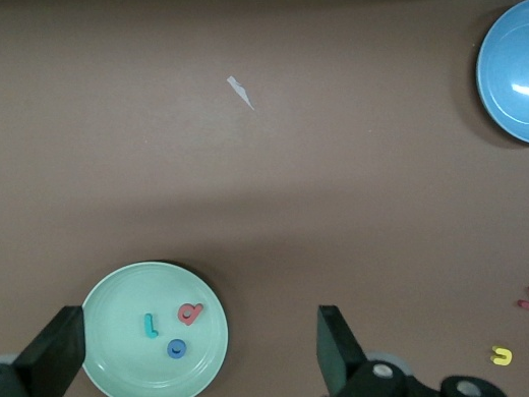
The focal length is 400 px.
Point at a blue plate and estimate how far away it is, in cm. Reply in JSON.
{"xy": [514, 54], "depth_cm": 53.9}
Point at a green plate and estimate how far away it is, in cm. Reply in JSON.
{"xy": [132, 363], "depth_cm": 53.0}
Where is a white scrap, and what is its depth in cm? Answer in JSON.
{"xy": [231, 79], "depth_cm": 53.2}
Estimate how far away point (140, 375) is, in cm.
53.0
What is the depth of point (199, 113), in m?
0.532
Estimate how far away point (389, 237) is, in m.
0.544
